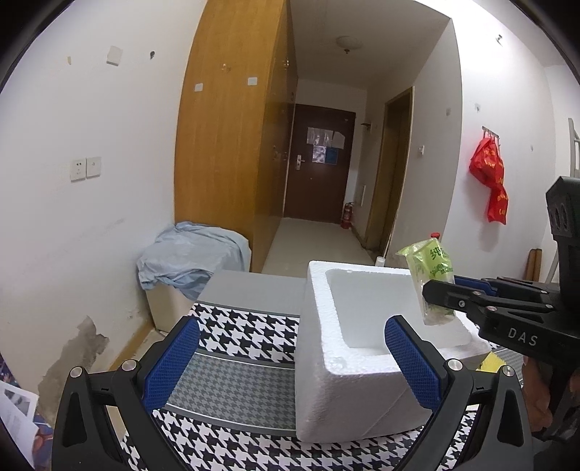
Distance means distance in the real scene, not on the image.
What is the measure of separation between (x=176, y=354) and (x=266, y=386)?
0.239 meters

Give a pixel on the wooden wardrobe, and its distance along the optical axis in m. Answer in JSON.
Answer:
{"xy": [232, 145], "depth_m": 1.227}

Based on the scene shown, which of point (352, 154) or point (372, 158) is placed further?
point (352, 154)

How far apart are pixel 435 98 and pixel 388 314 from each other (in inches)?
74.80

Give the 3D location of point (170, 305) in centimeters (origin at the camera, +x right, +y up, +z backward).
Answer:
(-66.4, -29.6, -107.0)

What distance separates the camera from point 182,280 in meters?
1.005

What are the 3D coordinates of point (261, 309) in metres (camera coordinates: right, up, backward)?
(-0.061, -0.116, -0.437)

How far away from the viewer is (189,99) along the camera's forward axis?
43.13 inches

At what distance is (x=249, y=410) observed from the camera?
0.761 feet

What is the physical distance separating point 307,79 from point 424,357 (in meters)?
4.241

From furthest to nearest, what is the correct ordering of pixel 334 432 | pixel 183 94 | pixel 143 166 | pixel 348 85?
1. pixel 348 85
2. pixel 183 94
3. pixel 143 166
4. pixel 334 432

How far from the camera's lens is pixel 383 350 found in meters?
0.325

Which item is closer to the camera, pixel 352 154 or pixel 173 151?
pixel 173 151

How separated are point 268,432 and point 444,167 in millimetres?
1727

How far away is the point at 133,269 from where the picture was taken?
1.013 meters

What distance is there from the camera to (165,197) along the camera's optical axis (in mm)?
1257

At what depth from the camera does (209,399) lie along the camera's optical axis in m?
0.236

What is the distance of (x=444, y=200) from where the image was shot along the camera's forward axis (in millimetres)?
1253
